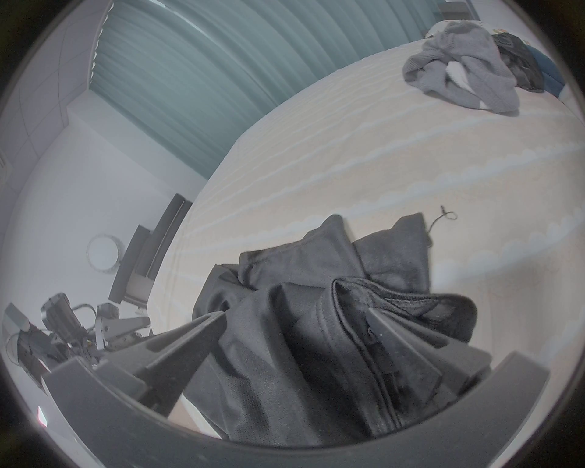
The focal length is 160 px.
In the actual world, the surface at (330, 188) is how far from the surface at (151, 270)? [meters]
2.298m
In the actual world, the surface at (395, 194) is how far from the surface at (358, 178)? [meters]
0.050m
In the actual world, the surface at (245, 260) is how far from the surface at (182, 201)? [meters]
2.427m
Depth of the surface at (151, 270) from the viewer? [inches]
60.3in
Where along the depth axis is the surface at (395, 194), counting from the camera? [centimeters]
12.8cm
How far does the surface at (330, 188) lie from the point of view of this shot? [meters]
0.186m
